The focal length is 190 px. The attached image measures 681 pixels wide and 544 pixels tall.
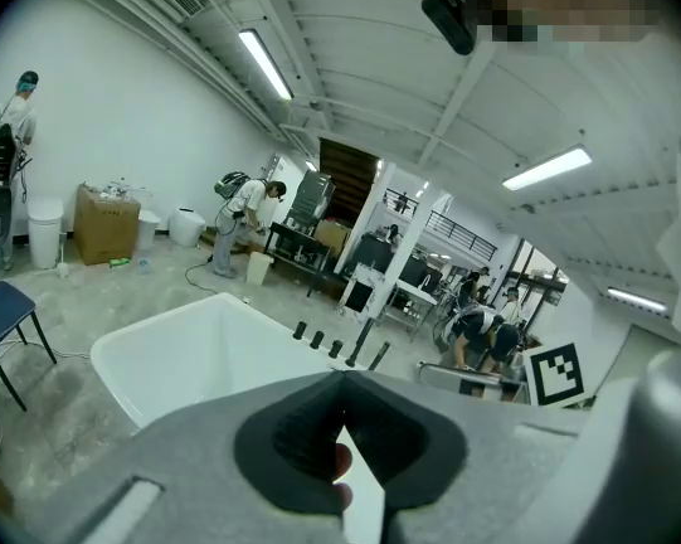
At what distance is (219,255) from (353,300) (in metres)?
2.031

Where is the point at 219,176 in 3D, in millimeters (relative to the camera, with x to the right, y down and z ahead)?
(-2171, -1741, 2956)

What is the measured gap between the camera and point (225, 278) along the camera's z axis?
2.332 m

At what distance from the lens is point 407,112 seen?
1943 mm

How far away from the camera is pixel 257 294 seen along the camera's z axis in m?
2.384

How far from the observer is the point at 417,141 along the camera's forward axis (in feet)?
8.065

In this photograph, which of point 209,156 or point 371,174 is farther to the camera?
point 371,174

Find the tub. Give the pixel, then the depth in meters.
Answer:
(195, 346), 0.777 meters

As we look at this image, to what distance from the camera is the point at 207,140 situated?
7.693 feet

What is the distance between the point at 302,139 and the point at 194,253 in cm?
309.9

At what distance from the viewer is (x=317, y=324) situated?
2.380 meters

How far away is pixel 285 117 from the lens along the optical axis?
2923mm

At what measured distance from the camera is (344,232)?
3.392 metres

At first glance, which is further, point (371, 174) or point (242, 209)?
point (371, 174)

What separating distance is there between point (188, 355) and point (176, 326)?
15.8 cm

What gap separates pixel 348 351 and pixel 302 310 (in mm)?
845

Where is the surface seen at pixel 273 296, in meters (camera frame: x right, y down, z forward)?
(-0.918, 0.331, 2.525)
